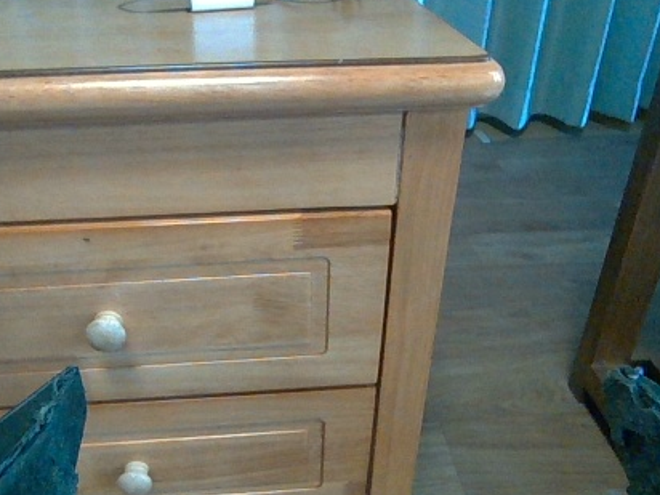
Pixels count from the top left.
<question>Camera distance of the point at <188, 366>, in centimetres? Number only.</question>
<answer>43.8</answer>
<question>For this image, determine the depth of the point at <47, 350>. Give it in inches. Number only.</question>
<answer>16.3</answer>
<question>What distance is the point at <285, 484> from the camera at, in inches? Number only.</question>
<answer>20.7</answer>
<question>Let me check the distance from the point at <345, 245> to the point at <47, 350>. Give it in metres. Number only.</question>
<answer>0.211</answer>
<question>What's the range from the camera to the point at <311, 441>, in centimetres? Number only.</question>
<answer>50.0</answer>
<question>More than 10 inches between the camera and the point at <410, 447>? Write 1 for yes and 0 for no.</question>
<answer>1</answer>
